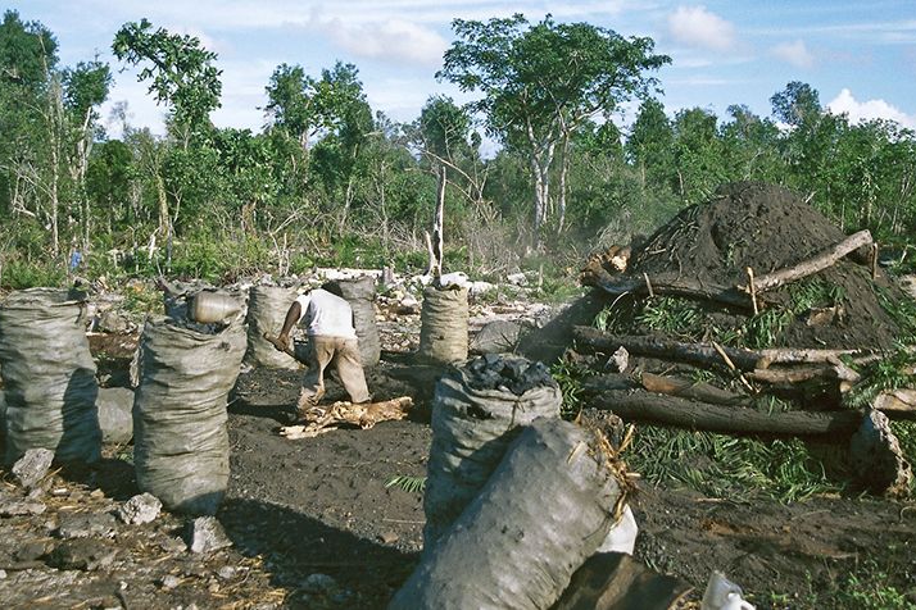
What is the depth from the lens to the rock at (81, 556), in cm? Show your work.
Opposite edges: (48, 553), (114, 557)
True size parallel to the image plane ~ 31.5 cm
Apparent size = sqrt((114 - 48)**2 + (557 - 553)**2) = 66 px
Focal length ~ 830 px
Depth = focal length * true size / apparent size = 830 * 31.5 / 66 = 396.1 cm
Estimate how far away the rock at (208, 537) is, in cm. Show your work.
Opposite edges: (189, 542), (232, 542)
True size parallel to the image plane ~ 21.5 cm
Apparent size = 232 - 189 = 43 px
Depth = focal length * true size / apparent size = 830 * 21.5 / 43 = 415.0 cm
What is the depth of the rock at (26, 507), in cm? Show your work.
Opposite edges: (1, 509), (46, 507)
True size parallel to the image plane ~ 25.2 cm
Apparent size = sqrt((46 - 1)**2 + (509 - 507)**2) = 45 px
Depth = focal length * true size / apparent size = 830 * 25.2 / 45 = 464.8 cm
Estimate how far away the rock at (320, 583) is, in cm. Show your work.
Opposite edges: (301, 583), (336, 583)
True size parallel to the image plane ~ 16.4 cm
Apparent size = 336 - 301 = 35 px
Depth = focal length * true size / apparent size = 830 * 16.4 / 35 = 388.9 cm
